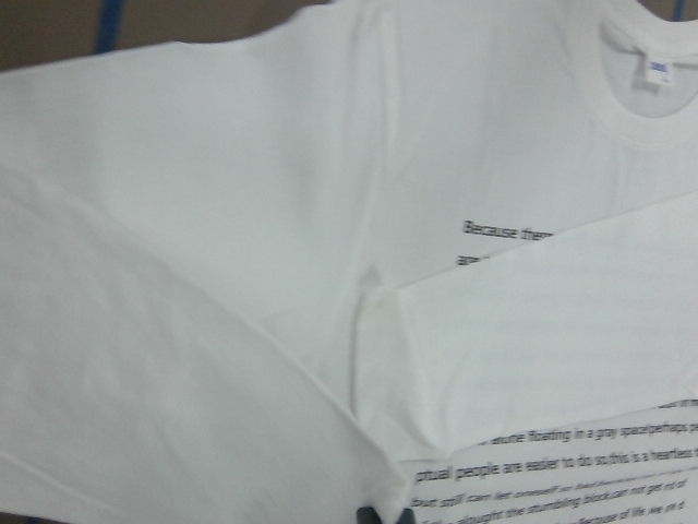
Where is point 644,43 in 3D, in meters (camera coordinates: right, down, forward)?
(0.209, -0.158, 0.359)

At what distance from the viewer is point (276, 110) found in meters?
0.278

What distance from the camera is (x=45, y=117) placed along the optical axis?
9.59 inches

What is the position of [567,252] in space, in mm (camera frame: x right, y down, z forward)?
(150, -8, 348)

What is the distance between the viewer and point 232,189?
0.897 feet

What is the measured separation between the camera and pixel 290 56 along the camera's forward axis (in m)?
0.279

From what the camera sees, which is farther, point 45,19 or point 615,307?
point 615,307

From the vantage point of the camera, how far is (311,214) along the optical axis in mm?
288

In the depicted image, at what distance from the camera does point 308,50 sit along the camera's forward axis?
0.927 ft

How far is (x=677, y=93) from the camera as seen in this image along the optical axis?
374 millimetres

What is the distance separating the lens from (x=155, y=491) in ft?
0.886

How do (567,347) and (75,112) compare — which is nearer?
(75,112)

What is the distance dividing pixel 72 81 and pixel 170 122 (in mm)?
48

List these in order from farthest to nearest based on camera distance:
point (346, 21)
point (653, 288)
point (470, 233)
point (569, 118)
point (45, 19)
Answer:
1. point (653, 288)
2. point (569, 118)
3. point (470, 233)
4. point (346, 21)
5. point (45, 19)

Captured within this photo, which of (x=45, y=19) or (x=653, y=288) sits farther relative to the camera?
(x=653, y=288)

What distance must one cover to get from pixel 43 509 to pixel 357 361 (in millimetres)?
179

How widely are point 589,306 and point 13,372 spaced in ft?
1.153

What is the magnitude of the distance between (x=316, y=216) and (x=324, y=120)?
0.178 feet

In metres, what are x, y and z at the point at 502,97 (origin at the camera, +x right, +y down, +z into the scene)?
(0.098, -0.107, 0.325)

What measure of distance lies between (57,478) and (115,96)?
19.6cm

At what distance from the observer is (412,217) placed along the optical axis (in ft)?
1.020

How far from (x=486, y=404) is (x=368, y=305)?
0.354 feet

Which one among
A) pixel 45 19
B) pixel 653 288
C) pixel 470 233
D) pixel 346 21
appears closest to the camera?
pixel 45 19
